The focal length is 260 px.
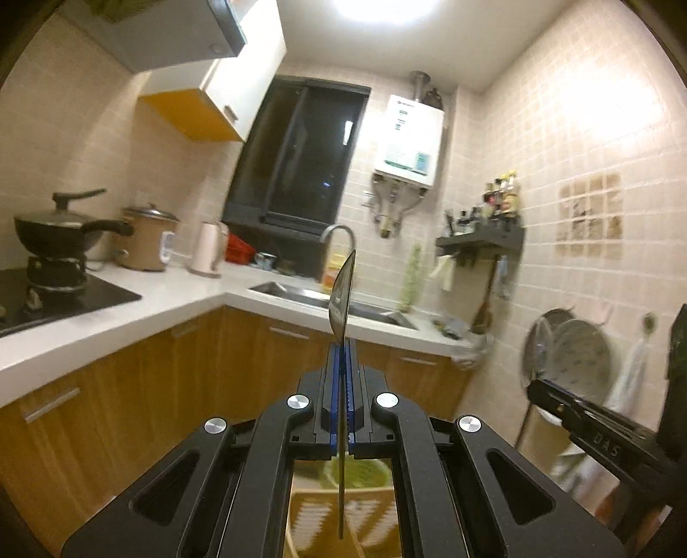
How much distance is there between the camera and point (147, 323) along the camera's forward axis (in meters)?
0.456

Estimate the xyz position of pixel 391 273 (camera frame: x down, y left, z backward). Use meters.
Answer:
(-0.063, -0.275, -1.494)

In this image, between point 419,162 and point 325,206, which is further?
point 325,206

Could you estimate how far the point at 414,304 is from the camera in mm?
1427

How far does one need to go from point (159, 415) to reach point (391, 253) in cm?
134.6

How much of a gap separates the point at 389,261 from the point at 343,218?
0.360 m

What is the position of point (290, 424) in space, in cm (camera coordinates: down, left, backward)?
(4.1, 1.5, -6.8)

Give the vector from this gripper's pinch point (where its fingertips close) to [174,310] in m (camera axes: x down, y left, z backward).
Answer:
(0.030, 0.427, -0.440)

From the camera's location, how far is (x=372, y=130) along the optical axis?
1409mm

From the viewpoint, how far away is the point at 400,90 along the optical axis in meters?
1.380

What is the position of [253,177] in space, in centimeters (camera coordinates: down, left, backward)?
(-67.0, 56.6, -149.7)

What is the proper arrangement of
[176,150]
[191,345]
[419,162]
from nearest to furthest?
[191,345], [176,150], [419,162]

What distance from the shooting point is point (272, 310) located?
90.9cm

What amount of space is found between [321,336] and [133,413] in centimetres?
66.9

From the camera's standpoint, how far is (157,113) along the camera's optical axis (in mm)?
773

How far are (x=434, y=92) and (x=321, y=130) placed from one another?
80.8cm

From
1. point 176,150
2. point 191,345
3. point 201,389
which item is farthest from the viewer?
point 176,150

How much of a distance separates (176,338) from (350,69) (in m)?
1.858

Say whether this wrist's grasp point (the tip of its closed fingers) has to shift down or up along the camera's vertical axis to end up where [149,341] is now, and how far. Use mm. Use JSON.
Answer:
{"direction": "down", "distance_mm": 99}

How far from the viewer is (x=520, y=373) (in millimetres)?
665

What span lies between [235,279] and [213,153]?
69.9 cm

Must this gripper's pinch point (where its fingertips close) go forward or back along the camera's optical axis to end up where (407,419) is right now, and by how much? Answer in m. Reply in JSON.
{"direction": "back", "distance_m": 0.063}

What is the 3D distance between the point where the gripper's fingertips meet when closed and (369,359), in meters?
0.853

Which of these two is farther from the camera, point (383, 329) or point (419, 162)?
point (419, 162)

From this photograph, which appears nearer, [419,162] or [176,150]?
[176,150]

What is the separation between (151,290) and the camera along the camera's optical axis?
24.34 inches

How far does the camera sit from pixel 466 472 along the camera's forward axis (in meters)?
0.050
